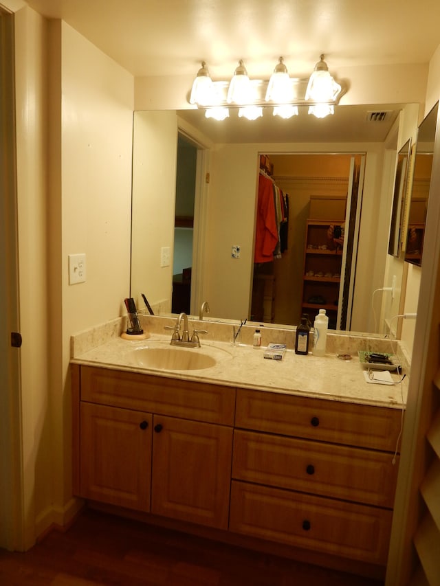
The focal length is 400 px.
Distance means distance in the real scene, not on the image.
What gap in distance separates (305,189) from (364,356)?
2.80ft

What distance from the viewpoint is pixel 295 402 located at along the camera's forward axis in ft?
5.08

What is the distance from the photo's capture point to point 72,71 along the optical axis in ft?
5.41

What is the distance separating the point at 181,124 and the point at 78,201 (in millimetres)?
750

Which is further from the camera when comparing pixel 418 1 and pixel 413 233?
pixel 413 233

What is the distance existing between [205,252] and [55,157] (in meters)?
0.91

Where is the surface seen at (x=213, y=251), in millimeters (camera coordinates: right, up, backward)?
(-36, 228, -2234)

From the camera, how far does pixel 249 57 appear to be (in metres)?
1.79

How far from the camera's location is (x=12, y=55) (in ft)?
4.72

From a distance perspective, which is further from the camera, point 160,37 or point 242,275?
point 242,275

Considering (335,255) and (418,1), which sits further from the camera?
(335,255)

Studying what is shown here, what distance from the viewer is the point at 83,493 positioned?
186cm

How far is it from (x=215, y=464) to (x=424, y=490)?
0.86m

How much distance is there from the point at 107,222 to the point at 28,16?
86cm

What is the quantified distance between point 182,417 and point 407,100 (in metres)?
1.70

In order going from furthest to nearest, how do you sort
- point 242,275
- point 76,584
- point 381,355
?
1. point 242,275
2. point 381,355
3. point 76,584

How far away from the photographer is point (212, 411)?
1652 millimetres

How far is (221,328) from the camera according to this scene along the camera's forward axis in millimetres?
2172

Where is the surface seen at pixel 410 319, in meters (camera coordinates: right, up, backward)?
(0.83, -0.12, -1.77)

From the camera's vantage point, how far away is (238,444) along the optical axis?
5.35 ft

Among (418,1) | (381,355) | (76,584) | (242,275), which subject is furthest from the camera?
(242,275)

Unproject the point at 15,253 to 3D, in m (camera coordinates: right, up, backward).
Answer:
(-0.78, 0.15, -1.54)

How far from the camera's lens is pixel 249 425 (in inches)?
63.4
